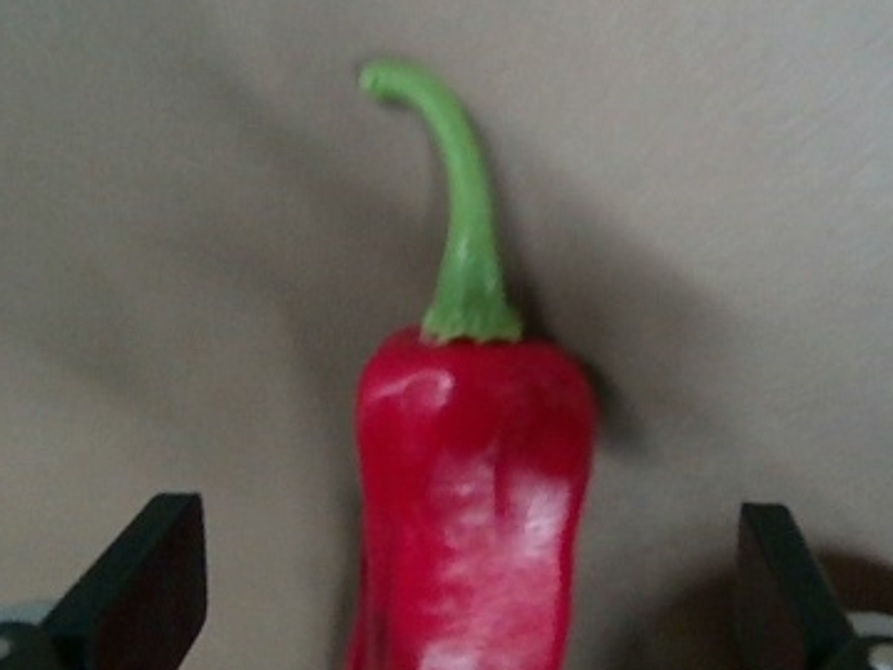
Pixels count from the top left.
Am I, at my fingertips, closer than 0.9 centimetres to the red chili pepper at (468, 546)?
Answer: no
